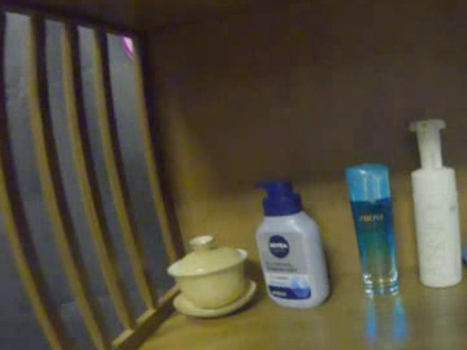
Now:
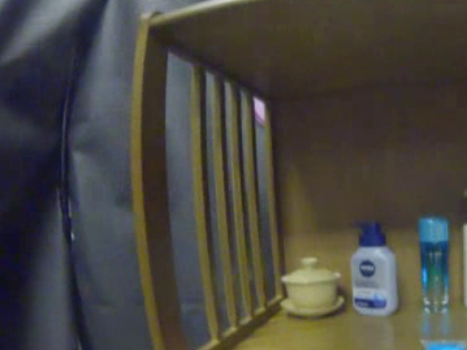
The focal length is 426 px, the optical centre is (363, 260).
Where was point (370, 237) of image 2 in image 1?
[279, 202]
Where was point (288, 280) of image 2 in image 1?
[176, 271]
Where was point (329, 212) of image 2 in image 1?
[231, 167]
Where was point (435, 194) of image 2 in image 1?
[369, 133]
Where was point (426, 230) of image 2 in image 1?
[357, 185]
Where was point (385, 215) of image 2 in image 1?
[303, 165]
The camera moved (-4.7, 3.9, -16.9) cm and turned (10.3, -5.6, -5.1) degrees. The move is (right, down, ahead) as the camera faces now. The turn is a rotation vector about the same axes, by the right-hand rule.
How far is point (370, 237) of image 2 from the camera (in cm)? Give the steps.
In image 1: (279, 202)
Lens distortion: too large to triangulate
Estimated depth ≈ 56.7 cm
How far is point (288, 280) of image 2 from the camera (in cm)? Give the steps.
In image 1: (176, 271)
Lens distortion: too large to triangulate
Estimated depth ≈ 57.0 cm
